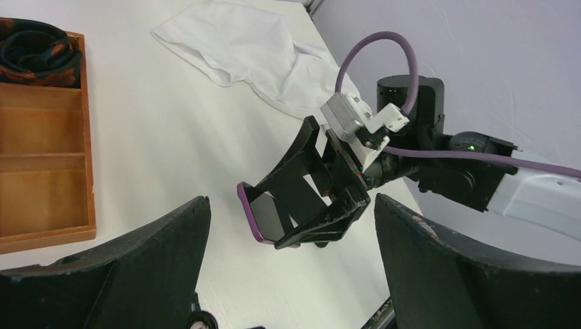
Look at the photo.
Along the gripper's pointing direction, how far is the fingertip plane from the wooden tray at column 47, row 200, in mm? 100
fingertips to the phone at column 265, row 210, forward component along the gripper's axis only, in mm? 99
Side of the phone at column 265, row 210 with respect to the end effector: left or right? left
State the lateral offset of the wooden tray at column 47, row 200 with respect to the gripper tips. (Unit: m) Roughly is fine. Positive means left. 0.28
